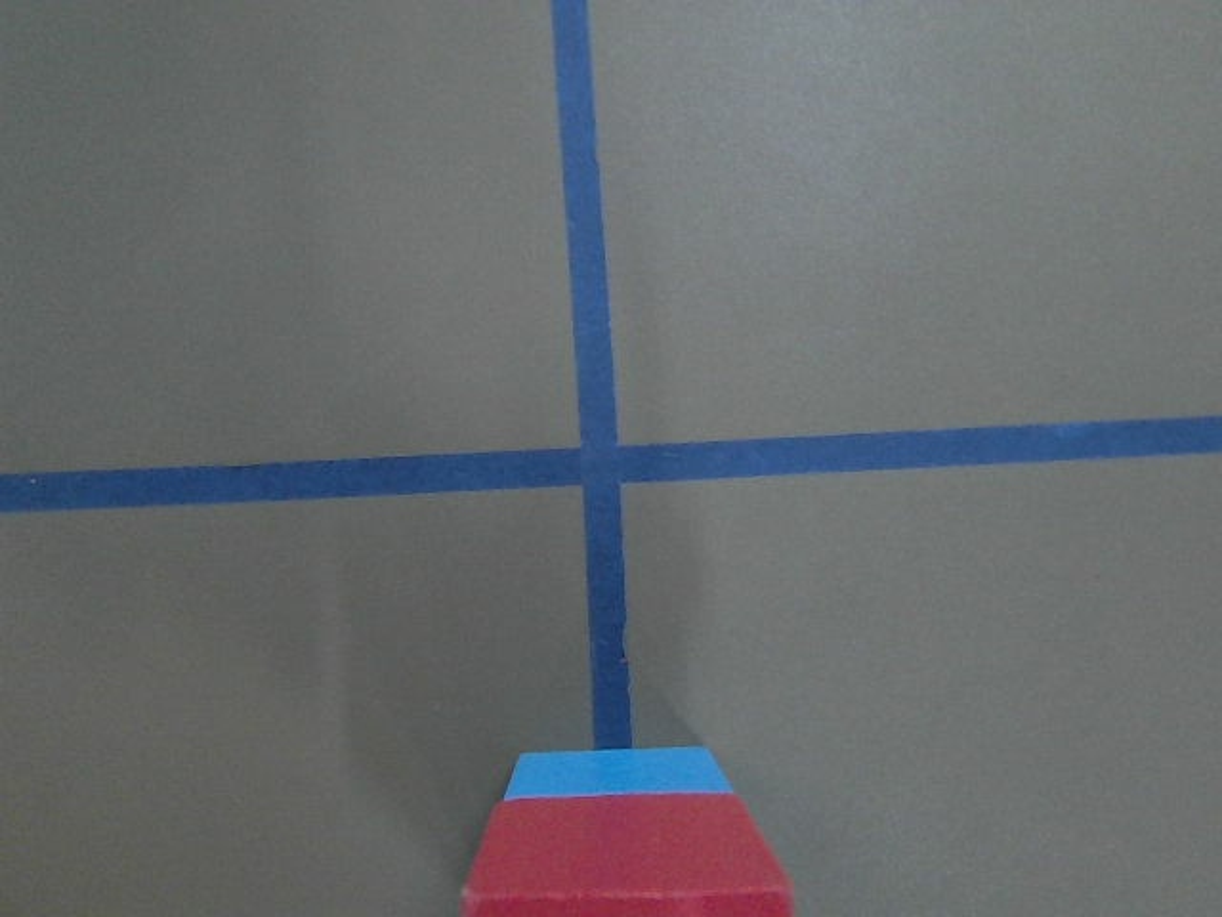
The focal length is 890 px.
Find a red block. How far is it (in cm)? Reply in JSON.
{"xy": [663, 854], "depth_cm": 15.2}
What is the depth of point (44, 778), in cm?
22.5
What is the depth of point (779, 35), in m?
0.244
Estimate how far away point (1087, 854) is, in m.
0.229
